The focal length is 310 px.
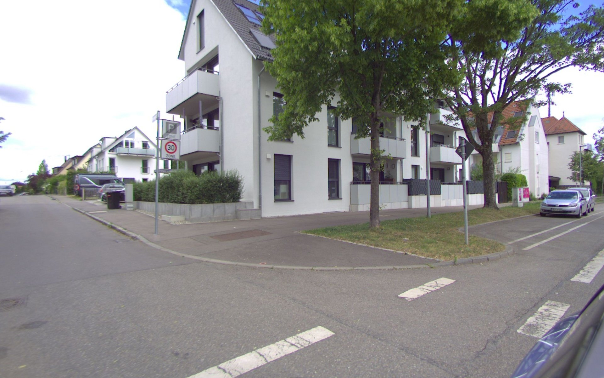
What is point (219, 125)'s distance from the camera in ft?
53.9

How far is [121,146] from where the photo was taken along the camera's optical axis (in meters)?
44.9

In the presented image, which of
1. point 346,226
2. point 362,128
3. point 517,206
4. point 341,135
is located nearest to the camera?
point 346,226

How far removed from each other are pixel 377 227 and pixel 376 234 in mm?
755

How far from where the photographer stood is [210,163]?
18.5 metres

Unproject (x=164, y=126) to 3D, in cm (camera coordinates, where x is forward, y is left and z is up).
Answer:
(983, 420, 179)

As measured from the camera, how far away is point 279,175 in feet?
48.9

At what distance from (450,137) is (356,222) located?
1951 centimetres

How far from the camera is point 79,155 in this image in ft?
238

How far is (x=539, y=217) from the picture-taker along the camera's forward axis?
611 inches

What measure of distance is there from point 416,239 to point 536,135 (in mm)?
38794

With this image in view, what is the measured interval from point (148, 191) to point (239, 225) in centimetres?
830

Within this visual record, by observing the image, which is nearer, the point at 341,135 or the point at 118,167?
the point at 341,135

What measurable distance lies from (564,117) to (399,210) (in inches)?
2249

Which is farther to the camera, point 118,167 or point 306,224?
point 118,167

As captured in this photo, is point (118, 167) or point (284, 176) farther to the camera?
point (118, 167)

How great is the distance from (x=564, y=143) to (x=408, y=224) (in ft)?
196

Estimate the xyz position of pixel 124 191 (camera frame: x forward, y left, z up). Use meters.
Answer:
(18.00, 9.98, -0.34)

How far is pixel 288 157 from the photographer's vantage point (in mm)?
15320

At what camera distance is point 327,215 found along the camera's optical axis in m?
14.4

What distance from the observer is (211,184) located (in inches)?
498

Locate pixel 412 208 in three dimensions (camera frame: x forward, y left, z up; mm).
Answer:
(19098, -7020, -1355)

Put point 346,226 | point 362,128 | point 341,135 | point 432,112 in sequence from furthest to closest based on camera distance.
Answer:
point 432,112, point 341,135, point 362,128, point 346,226
